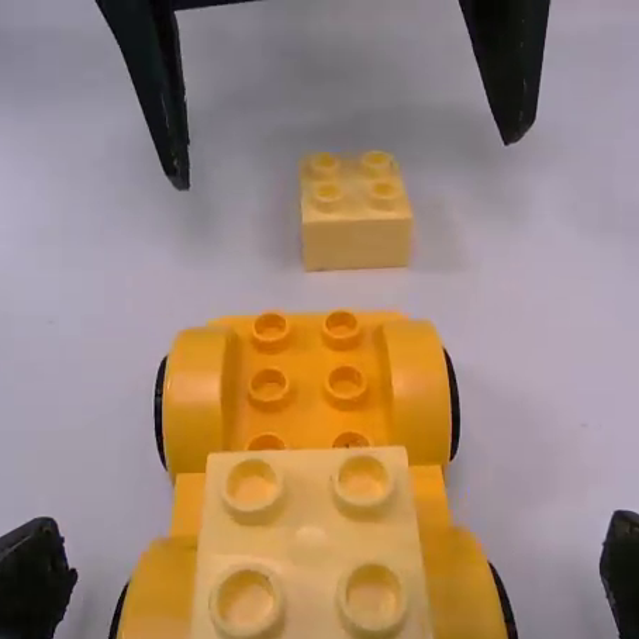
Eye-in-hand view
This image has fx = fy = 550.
tool tip to the pale-topped yellow block at column 355, row 207 = 10.1cm
